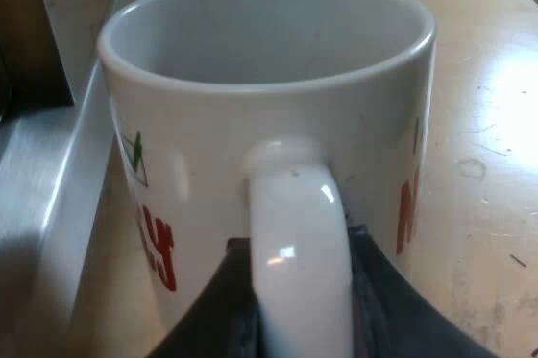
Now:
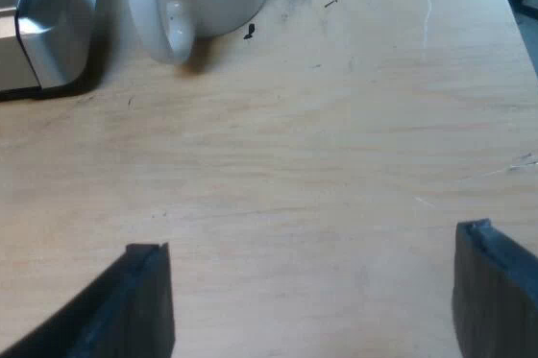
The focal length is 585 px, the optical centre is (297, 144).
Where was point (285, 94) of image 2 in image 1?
out of view
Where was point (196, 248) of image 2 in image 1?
out of view
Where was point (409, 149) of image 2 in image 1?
out of view
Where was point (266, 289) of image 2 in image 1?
out of view
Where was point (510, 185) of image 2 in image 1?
out of view
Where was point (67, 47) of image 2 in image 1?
out of view
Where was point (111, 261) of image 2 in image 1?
out of view
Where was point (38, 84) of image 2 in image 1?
out of view
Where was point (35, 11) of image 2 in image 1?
out of view
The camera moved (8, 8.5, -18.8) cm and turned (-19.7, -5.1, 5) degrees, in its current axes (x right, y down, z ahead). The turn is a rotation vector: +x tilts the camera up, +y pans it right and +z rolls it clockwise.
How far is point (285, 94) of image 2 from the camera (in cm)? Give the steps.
In image 1: out of view, so can't triangulate
Depth by eye ≈ 35.2 cm
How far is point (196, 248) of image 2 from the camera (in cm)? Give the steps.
In image 1: out of view, so can't triangulate
Depth by eye ≈ 30.3 cm
